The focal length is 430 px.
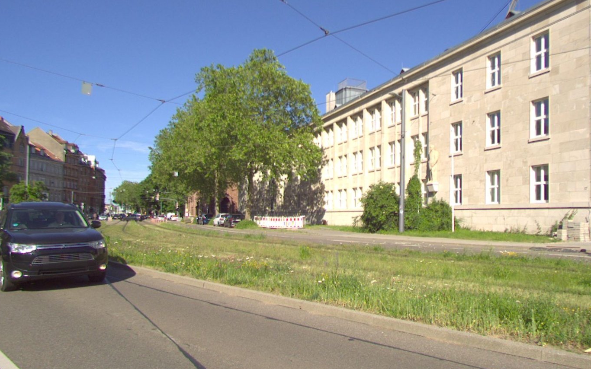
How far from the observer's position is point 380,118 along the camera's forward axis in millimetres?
38868

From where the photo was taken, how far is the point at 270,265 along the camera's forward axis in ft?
35.0

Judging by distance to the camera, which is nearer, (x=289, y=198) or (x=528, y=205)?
(x=528, y=205)

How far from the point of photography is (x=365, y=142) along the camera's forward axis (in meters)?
40.6

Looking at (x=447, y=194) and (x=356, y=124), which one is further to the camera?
(x=356, y=124)

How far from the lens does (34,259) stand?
852 centimetres

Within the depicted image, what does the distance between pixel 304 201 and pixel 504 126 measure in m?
33.0

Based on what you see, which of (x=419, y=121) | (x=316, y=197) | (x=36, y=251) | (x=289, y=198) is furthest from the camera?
(x=289, y=198)

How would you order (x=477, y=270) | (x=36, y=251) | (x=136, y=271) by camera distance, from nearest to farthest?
(x=36, y=251)
(x=477, y=270)
(x=136, y=271)

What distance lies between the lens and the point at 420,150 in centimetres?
2773

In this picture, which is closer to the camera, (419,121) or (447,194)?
(447,194)

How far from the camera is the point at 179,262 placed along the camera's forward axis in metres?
10.4

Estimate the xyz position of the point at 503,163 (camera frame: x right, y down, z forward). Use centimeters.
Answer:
(1230, -123, 2486)

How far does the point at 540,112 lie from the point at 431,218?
8.39 m

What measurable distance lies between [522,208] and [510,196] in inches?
43.2

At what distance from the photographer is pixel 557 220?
21.3 metres

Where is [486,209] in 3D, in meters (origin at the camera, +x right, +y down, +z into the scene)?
(11.74, 1.50, 25.86)

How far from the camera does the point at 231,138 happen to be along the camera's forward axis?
38580 mm

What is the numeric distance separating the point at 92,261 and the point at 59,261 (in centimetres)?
66

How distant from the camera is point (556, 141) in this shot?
71.0 ft

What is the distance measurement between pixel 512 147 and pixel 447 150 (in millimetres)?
5664

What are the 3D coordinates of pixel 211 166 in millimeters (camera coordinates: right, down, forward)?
(-10169, -2073, 53403)

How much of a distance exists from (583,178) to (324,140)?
105 feet
